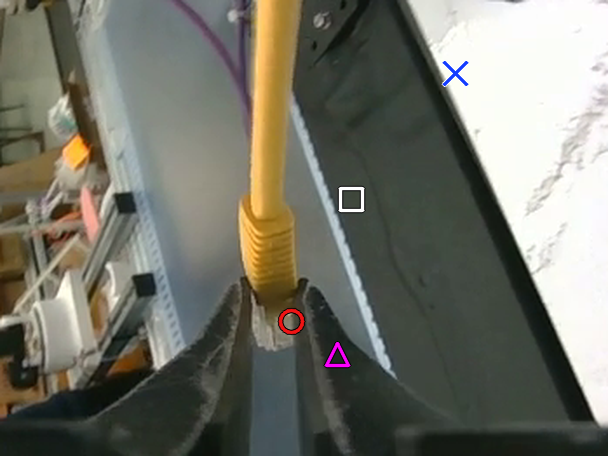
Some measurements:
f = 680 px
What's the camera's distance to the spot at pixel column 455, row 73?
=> 14.0 inches
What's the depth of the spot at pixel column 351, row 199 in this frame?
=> 17.3 inches
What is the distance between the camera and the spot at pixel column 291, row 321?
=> 5.7 inches
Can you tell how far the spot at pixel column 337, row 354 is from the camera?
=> 4.1 inches
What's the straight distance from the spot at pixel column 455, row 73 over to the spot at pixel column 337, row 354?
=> 11.0 inches
